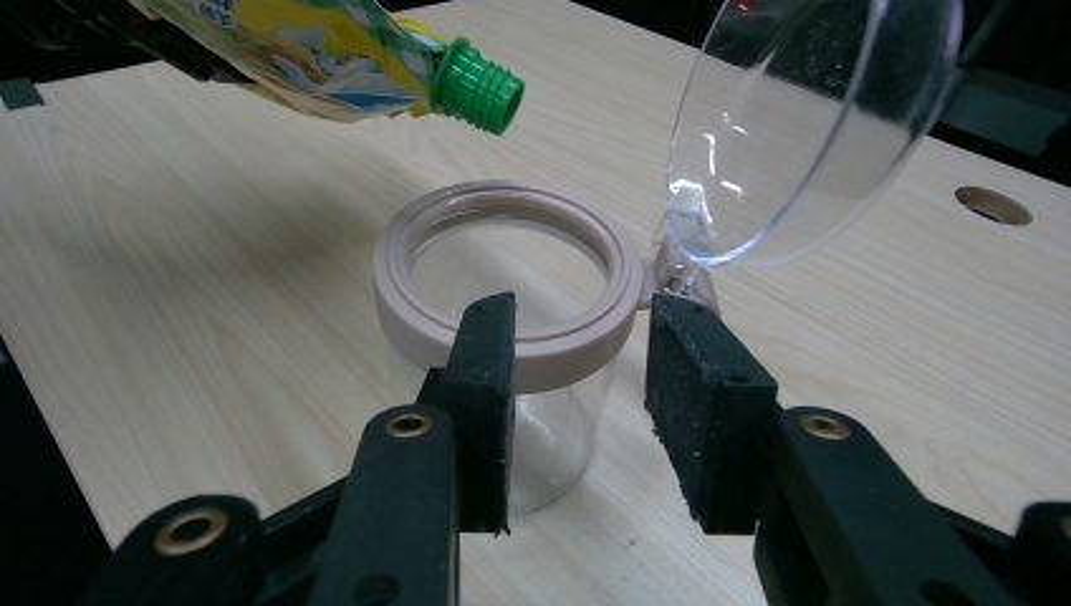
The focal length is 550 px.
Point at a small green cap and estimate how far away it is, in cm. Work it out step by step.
Position in the image: (478, 92)
Edge pixels: (438, 69), (517, 109)
Span in the image = sqrt((517 - 438)^2 + (109 - 69)^2) = 89 px
Physical span: about 2.3 cm
Distance from the camera = focal length * physical span / span in the image = 550 * 2.3 / 89 = 14.2 cm
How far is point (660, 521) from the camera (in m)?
0.206
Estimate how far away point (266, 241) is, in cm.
30.0
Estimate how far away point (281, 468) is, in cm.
20.8
